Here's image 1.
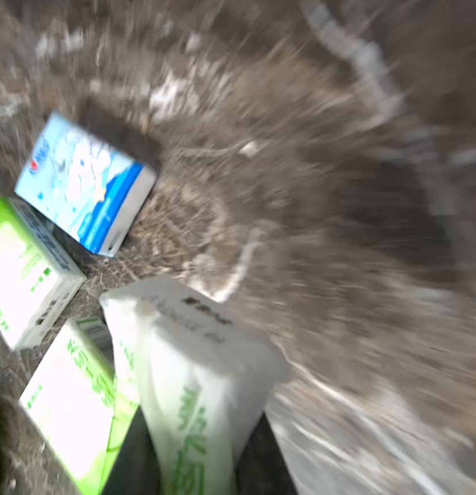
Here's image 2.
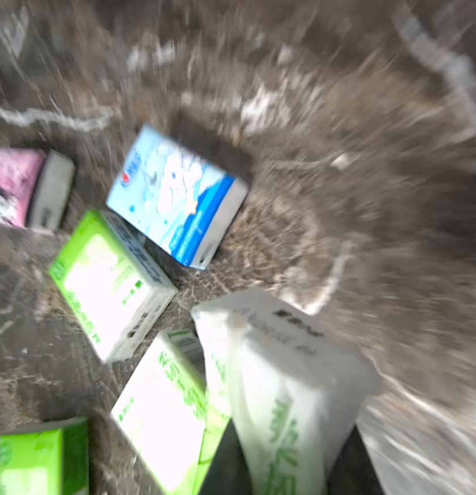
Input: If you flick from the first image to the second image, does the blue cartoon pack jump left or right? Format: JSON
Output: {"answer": "right"}
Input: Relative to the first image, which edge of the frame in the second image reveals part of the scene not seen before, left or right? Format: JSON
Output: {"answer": "left"}
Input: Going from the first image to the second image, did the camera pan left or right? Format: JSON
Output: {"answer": "left"}
